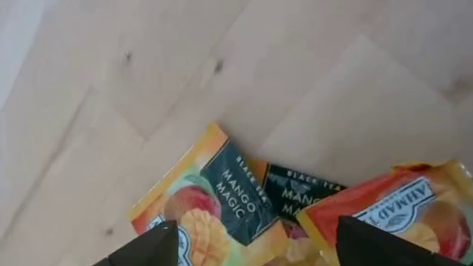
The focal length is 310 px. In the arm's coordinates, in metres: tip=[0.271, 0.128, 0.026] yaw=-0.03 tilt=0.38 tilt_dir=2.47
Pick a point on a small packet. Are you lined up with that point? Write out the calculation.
Small packet: pixel (208, 196)
Spot straight below the gripper: (268, 208)
Error right in the picture ≈ -0.029 m
Error up in the picture ≈ 0.003 m
Picture right, in the arm's axes = (cos(yaw), sin(yaw)) = (cos(-0.03), sin(-0.03)) = (1.000, -0.030)
Picture up, in the arm's axes = (-sin(yaw), cos(yaw)) = (0.030, 1.000)
Move = error right · picture right + error up · picture up = -0.029 · (1.000, -0.030) + 0.003 · (0.030, 1.000) = (-0.029, 0.004) m
Target = tip + move = (0.271, 0.128) + (-0.029, 0.004) = (0.242, 0.132) m
Length of the move = √((-0.029)² + 0.004²) = 0.029 m
Lined up (within 0.02 m)? 0.029 ≥ 0.02, so no
